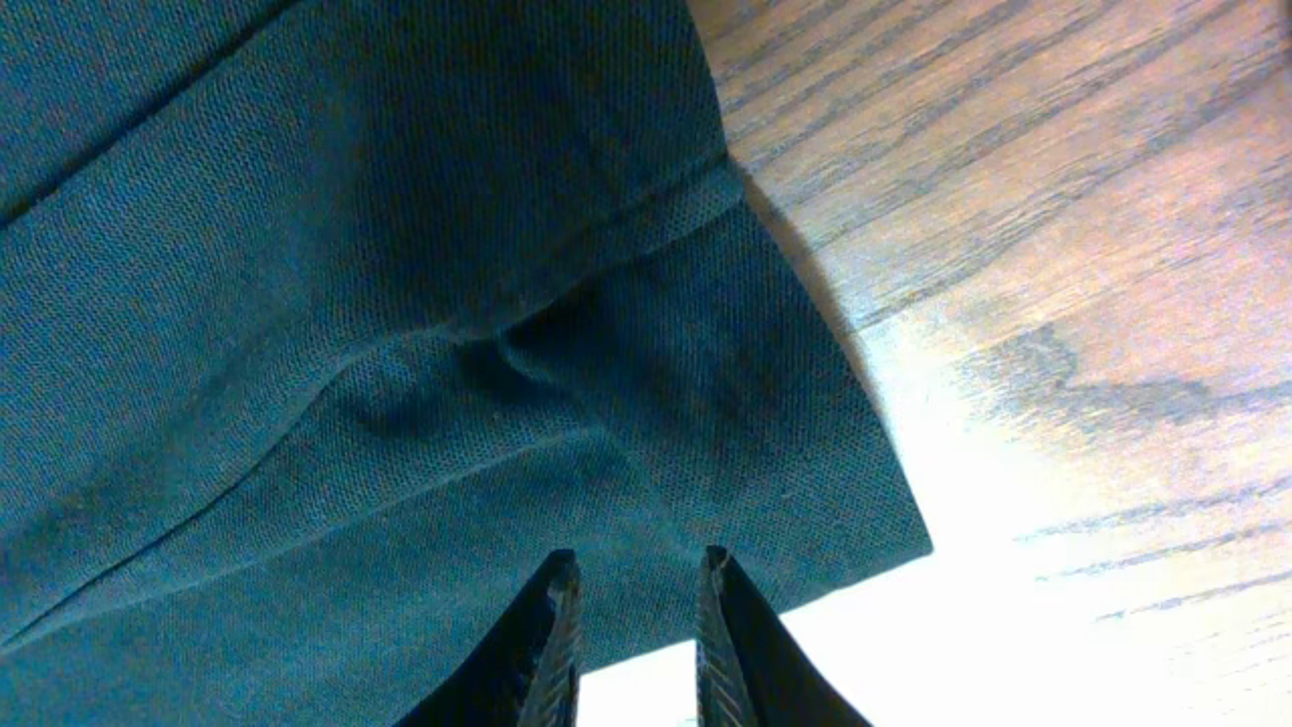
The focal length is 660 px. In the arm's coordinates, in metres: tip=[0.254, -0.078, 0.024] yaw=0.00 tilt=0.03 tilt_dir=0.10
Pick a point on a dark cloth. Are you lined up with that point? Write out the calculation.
Dark cloth: pixel (418, 346)
Where the gripper would land: (635, 469)
Error right in the picture ≈ -0.039 m
Error up in the picture ≈ 0.025 m
Picture right, in the arm's axes = (cos(yaw), sin(yaw)) = (cos(0.00), sin(0.00)) = (1.000, 0.000)
Picture up, in the arm's axes = (-sin(yaw), cos(yaw)) = (0.000, 1.000)
Move = error right * picture right + error up * picture up = -0.039 * (1.000, 0.000) + 0.025 * (0.000, 1.000) = (-0.039, 0.025) m
Goal = tip + move = (0.254, -0.078) + (-0.039, 0.025) = (0.215, -0.053) m
Length of the move = sqrt((-0.039)^2 + 0.025^2) = 0.046 m
Lined up (within 0.02 m)? 0.046 >= 0.02, so no
